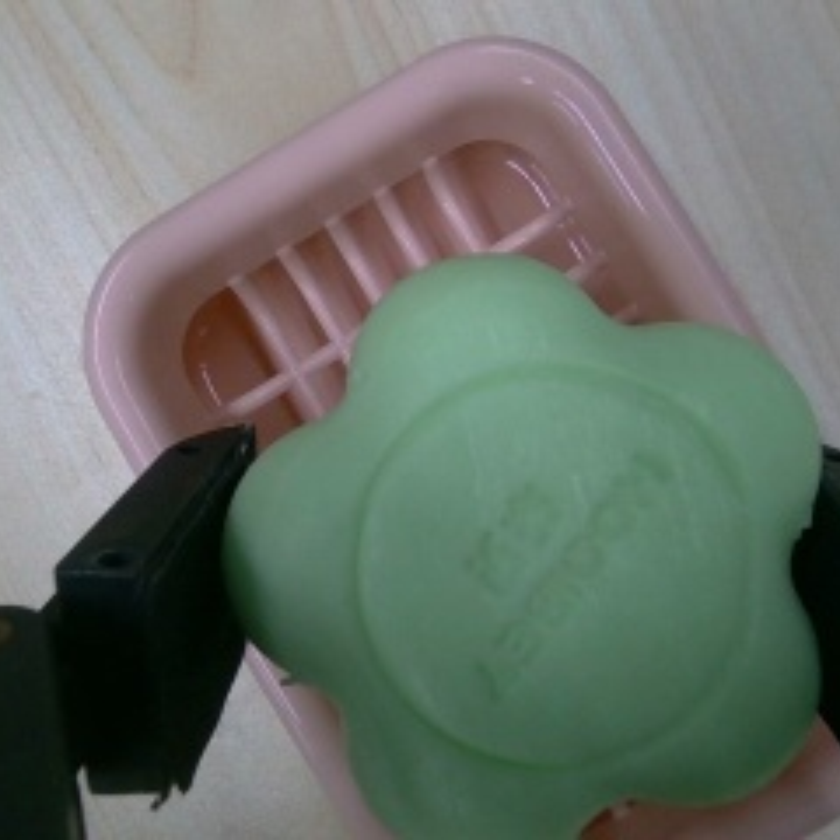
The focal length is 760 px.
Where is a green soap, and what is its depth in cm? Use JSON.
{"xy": [512, 533], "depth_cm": 6.9}
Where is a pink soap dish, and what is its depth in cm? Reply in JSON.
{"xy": [362, 187], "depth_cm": 10.8}
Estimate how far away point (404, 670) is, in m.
0.070
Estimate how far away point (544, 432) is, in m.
0.069
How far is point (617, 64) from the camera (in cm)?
13.5
